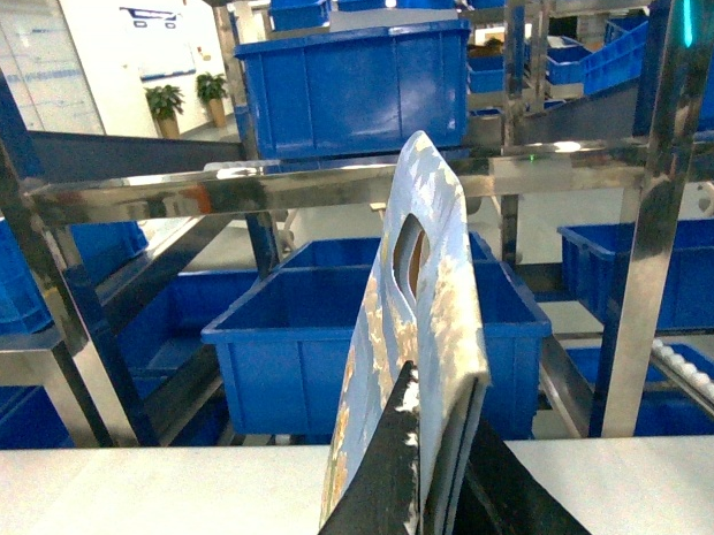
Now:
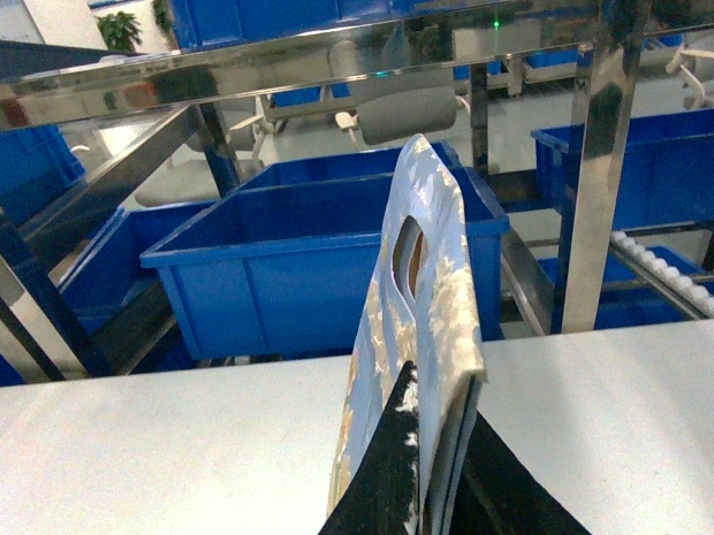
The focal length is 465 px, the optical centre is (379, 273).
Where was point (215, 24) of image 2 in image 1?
[290, 129]
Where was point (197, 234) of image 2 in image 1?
[248, 312]
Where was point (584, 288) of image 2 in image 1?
[626, 395]
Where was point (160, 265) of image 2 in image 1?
[218, 342]
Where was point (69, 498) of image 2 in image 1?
out of view
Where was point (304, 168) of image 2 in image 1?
[342, 248]
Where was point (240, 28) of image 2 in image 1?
[311, 133]
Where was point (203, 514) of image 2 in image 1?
out of view
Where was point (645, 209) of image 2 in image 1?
[671, 312]
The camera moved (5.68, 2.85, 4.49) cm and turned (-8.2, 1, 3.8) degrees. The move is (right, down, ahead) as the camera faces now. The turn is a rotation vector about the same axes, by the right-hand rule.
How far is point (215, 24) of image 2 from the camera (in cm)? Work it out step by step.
Match in image 1: (290, 129)
Lens distortion: small
Corrected for the turn = (290, 129) rotated by (8.2, -1, -3.8) degrees = (264, 59)
Shift in x = 264 - 215 = 49 px
Pixels from centre = 264 - 379 = -115 px
Depth = (focal length * move right - pixels from centre * move ahead) / shift = (465 * 5.68 - (-115) * 4.49) / 49 = (2641.2 - (-516.35)) / 49 = 3157.55 / 49 = 64.4 cm
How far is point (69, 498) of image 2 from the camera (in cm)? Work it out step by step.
Match in image 1: out of view, so can't triangulate
Depth by eye: about 45.5 cm
